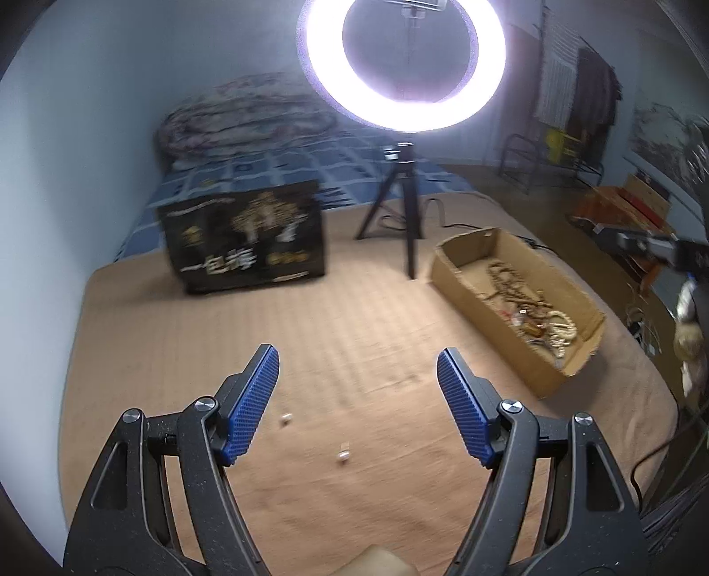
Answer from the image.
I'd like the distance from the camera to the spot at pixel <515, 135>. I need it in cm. 148.9
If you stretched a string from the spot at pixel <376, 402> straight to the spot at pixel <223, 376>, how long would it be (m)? 0.177
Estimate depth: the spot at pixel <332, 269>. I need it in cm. 42.5
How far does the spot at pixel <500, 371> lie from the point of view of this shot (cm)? 29.0
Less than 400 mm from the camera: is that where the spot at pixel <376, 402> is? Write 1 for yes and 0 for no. 1
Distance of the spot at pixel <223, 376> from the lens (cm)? 27.6
